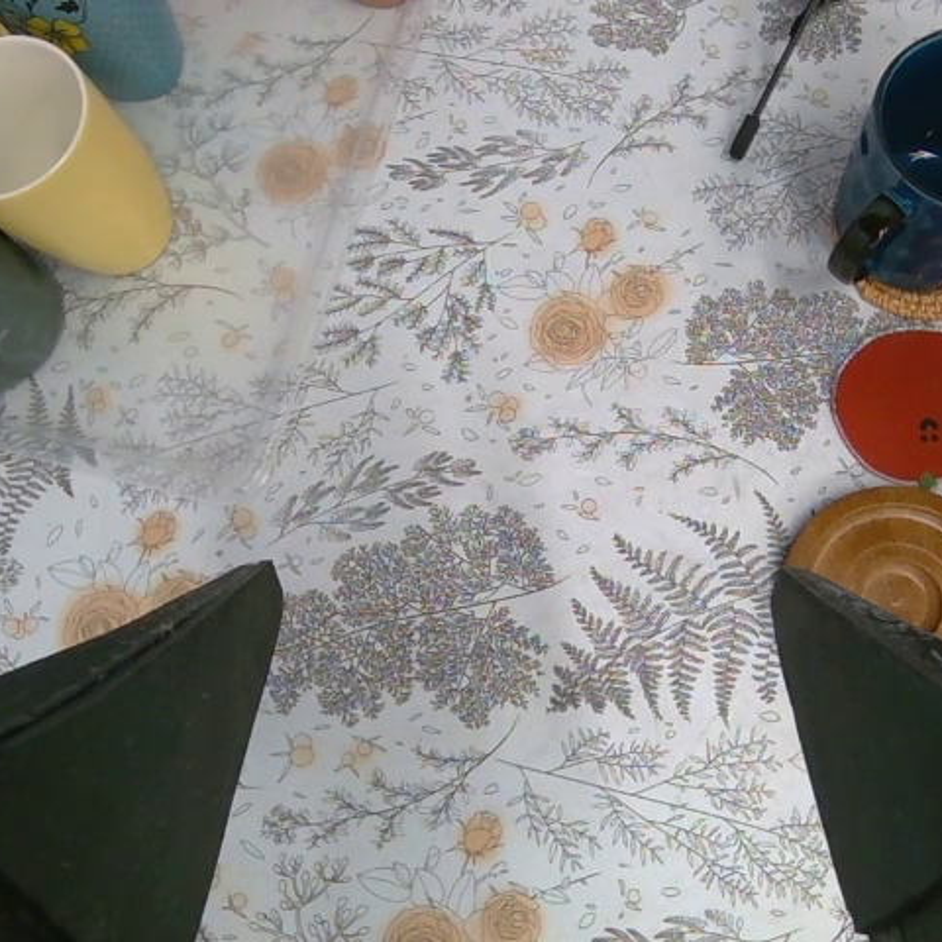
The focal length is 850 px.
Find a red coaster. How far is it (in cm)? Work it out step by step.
Pixel: (925, 403)
Endpoints: (914, 331), (933, 475)
Size in the image = sqrt((933 - 914)^2 + (475 - 331)^2) = 145 px
Actual size: about 7.4 cm
Depth = focal length * actual size / size in the image = 850 * 7.4 / 145 = 43.4 cm
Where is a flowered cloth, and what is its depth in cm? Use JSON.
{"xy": [446, 393], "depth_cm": 43.4}
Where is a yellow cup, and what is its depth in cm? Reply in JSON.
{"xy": [34, 148], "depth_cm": 41.3}
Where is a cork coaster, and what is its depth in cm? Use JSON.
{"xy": [937, 295], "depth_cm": 42.1}
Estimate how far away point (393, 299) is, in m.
0.448
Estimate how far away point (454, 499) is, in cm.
42.2
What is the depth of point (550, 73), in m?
0.472
